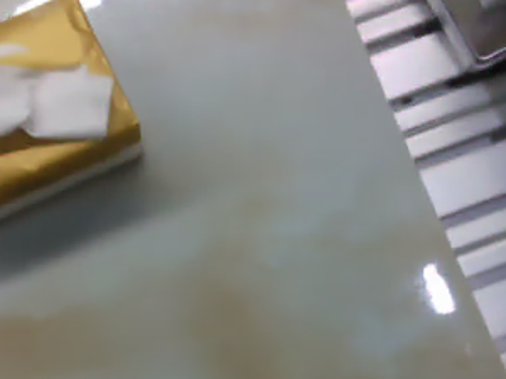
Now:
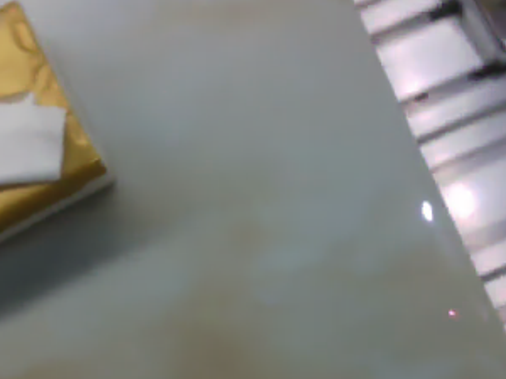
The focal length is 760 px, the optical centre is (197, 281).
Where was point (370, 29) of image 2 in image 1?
[364, 39]
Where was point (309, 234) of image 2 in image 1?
[309, 207]
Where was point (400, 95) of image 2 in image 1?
[389, 95]
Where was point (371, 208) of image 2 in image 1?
[363, 187]
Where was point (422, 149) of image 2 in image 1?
[407, 140]
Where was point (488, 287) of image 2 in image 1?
[460, 259]
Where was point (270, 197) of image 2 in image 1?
[277, 174]
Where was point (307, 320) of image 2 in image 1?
[305, 279]
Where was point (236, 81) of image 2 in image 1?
[252, 76]
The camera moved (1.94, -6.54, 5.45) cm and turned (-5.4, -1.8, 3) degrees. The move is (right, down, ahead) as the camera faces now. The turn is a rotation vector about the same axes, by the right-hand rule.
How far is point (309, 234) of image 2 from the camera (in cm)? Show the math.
In image 1: (309, 207)
Lens distortion: small
Without the rotation = (309, 207) rotated by (5.4, 1.8, -3) degrees = (329, 127)
Shift in y = 127 - 234 = -107 px
Pixels from centre = 127 - 281 = -154 px
Depth = (focal length * move down - pixels from centre * move ahead) / shift = (760 * (-6.54) - (-154) * 5.45) / (-107) = (-4970.4 - (-839.3)) / (-107) = -4131.1 / (-107) = 38.6 cm
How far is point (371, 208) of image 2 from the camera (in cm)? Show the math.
In image 1: (363, 187)
Lens distortion: small
Without the rotation = (363, 187) rotated by (5.4, 1.8, -3) degrees = (384, 103)
Shift in y = 103 - 208 = -105 px
Pixels from centre = 103 - 281 = -178 px
Depth = (focal length * move down - pixels from centre * move ahead) / shift = (760 * (-6.54) - (-178) * 5.45) / (-105) = (-4970.4 - (-970.1)) / (-105) = -4000.3 / (-105) = 38.1 cm
